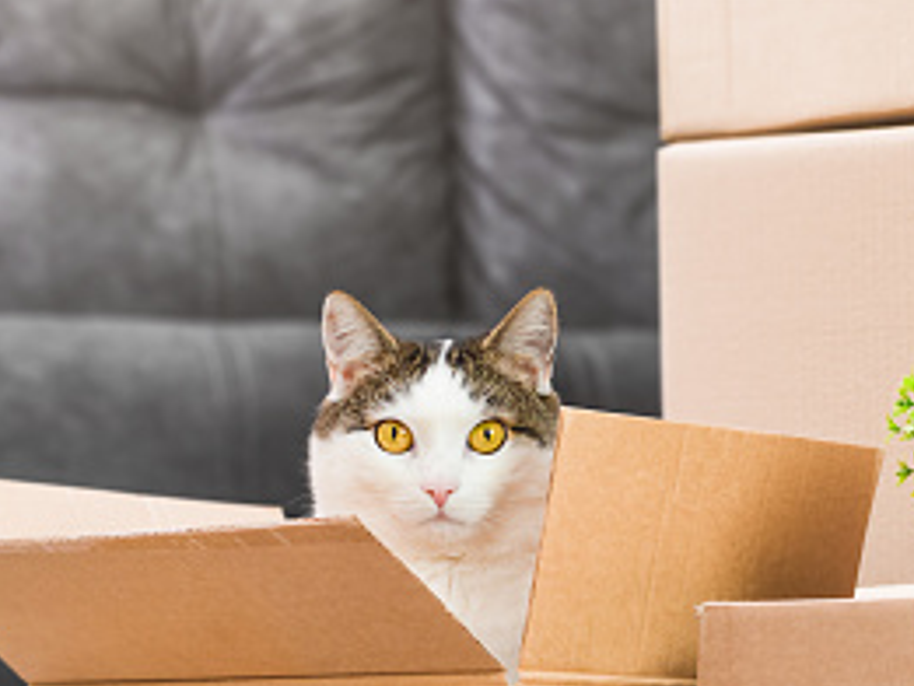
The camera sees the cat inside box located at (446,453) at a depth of one hundred seventy centimetres.
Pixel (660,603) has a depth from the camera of one hundred fifty-eight centimetres.
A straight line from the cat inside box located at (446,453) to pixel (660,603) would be seventeen centimetres long.
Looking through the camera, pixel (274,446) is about two hundred twenty-four centimetres away.
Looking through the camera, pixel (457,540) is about one hundred sixty-nine centimetres away.
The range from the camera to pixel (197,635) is one hundred fifty-eight centimetres.
